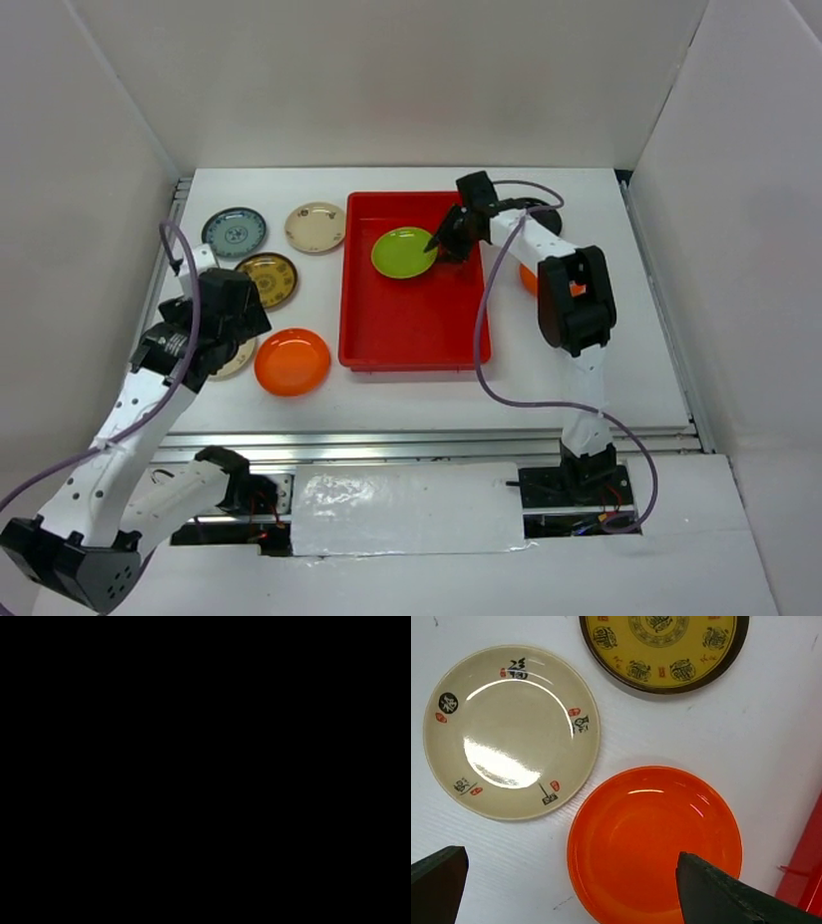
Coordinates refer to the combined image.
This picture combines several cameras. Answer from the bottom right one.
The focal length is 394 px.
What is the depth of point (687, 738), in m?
0.355
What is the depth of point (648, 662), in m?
0.354
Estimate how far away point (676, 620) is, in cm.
35.6
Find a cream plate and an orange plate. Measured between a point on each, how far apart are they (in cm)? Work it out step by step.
Cream plate: at (512, 731), depth ≈ 34.6 cm
Orange plate: at (654, 851), depth ≈ 34.5 cm
Gap across the image ≈ 16.4 cm
Depth gap = 34.6 − 34.5 = 0.1 cm
Total distance = √(gap across the image² + depth gap²) = √(16.4² + 0.1²) = 16.4 cm
